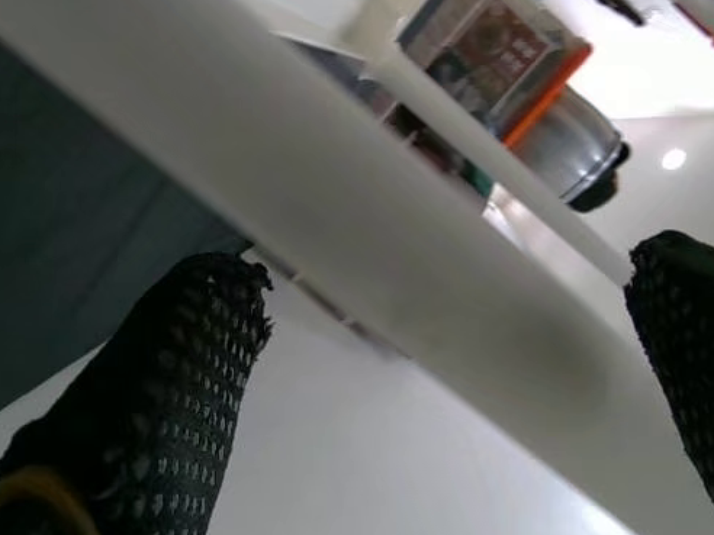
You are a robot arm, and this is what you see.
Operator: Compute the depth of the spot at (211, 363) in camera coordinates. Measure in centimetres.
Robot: about 7.8 centimetres
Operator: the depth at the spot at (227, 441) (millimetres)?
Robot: about 83 millimetres
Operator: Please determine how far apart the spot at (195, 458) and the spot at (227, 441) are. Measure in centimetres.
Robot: about 1.2 centimetres
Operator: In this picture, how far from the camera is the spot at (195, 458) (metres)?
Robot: about 0.072 metres
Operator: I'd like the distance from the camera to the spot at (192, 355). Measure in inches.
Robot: about 2.9 inches
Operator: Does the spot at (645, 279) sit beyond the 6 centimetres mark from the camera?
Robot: yes
